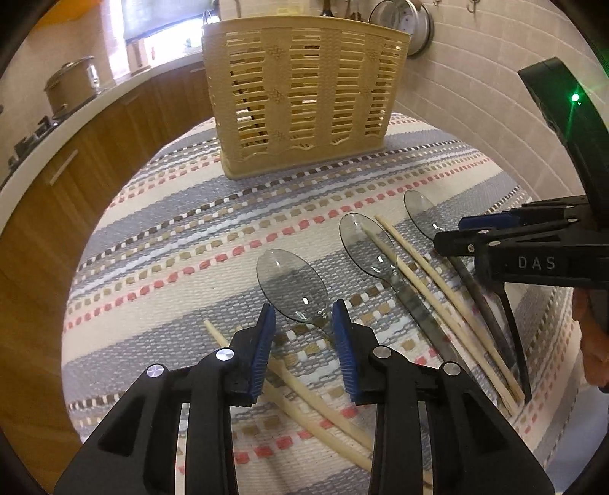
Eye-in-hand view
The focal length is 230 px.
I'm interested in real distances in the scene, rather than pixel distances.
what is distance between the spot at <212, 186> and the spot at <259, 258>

0.098 meters

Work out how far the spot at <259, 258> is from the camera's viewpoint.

0.161 meters

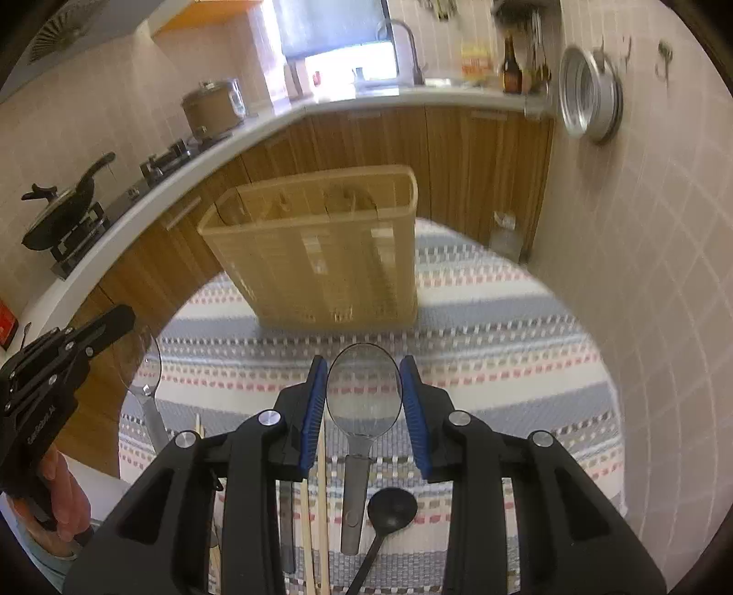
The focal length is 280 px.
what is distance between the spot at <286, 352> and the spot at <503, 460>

0.265 meters

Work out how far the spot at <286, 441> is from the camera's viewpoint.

0.075 meters

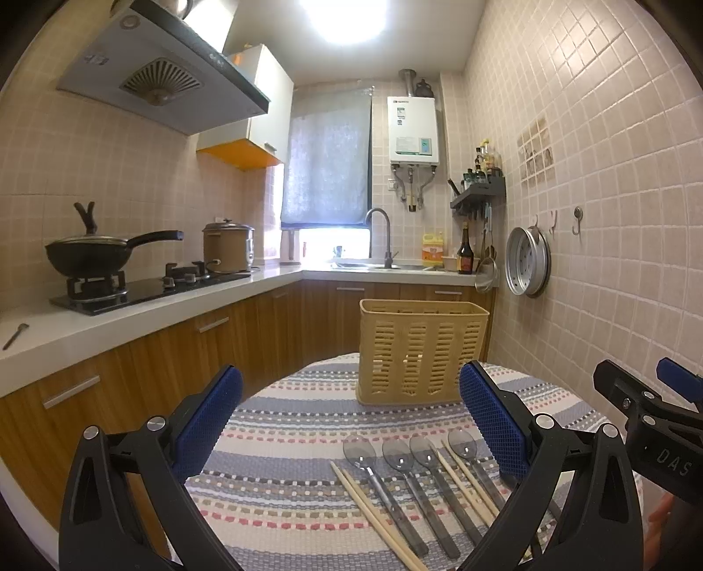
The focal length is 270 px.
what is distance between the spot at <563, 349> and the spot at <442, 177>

1.479 meters

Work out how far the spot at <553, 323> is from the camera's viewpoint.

0.712 meters

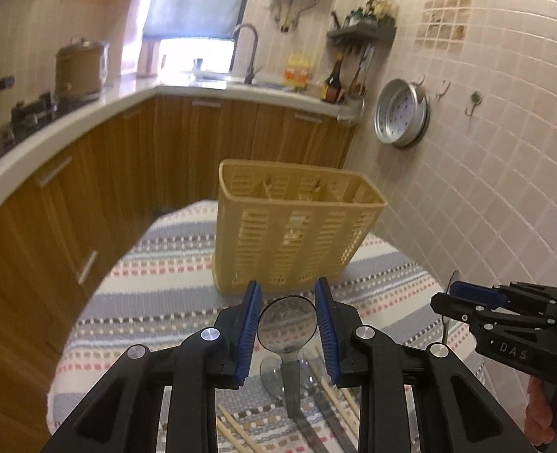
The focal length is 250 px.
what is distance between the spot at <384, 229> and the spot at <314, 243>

0.743 meters

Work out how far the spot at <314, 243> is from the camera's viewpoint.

0.273 meters

